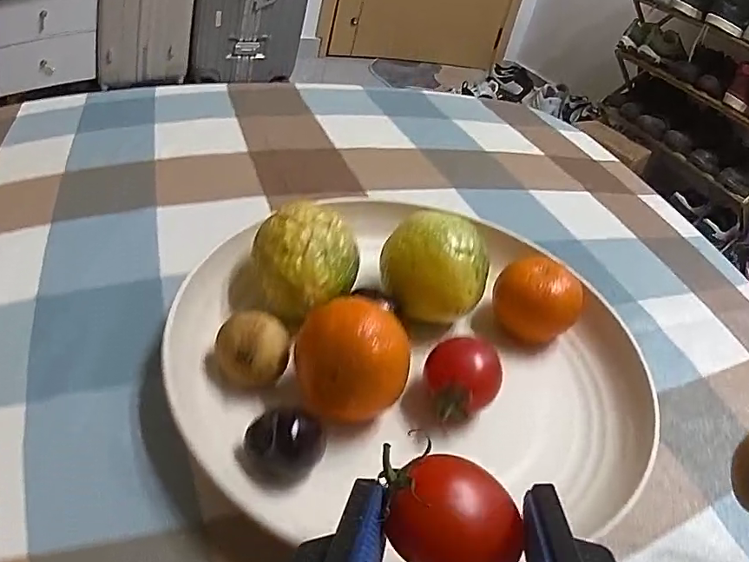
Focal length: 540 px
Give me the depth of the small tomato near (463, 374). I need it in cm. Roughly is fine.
19 cm

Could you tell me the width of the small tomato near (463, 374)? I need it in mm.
30 mm

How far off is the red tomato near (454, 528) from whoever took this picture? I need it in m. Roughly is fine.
0.11 m

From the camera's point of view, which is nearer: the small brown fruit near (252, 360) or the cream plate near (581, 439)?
The small brown fruit

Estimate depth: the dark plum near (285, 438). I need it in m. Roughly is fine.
0.16 m

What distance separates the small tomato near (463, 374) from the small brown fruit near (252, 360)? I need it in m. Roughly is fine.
0.08 m

